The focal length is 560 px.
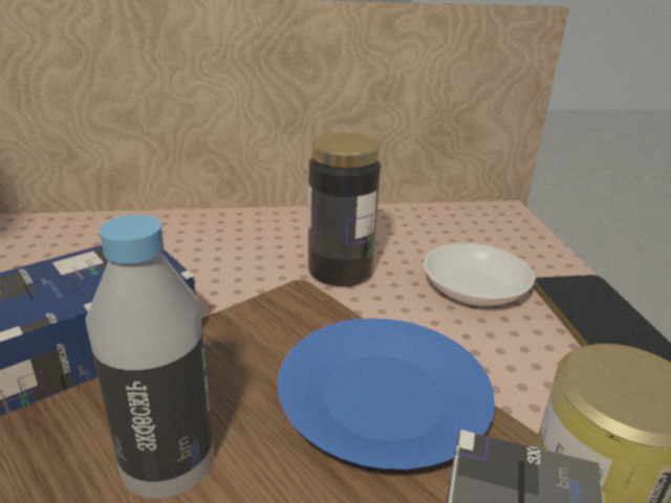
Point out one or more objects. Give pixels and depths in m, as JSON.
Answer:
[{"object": "bottle", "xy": [150, 363], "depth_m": 0.295}, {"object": "phone", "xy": [599, 313], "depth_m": 0.520}, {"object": "bowl", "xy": [478, 274], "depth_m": 0.584}, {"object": "plate", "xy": [385, 392], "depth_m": 0.425}]

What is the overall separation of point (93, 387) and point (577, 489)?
1.111 ft

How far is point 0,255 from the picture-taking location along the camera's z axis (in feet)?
1.951

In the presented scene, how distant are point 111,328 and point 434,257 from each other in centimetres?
36.6

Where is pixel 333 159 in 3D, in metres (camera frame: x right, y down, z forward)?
(-0.001, -0.081, 0.495)

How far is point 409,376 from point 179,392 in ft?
0.638

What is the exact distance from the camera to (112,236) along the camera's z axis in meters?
0.278

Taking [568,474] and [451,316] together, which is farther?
[451,316]

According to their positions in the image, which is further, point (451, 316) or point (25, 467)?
point (451, 316)

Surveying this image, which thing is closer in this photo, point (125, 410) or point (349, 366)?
point (125, 410)

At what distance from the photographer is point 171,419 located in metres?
0.318

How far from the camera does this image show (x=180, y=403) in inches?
12.49

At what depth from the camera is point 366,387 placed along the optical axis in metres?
0.430

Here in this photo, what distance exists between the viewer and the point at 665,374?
0.292m

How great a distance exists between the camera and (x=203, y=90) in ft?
2.109

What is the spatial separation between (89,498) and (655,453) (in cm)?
31.3

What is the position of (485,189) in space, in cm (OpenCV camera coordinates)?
(20.1, -8.3, 75.3)

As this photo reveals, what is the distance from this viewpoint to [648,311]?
218.5 cm
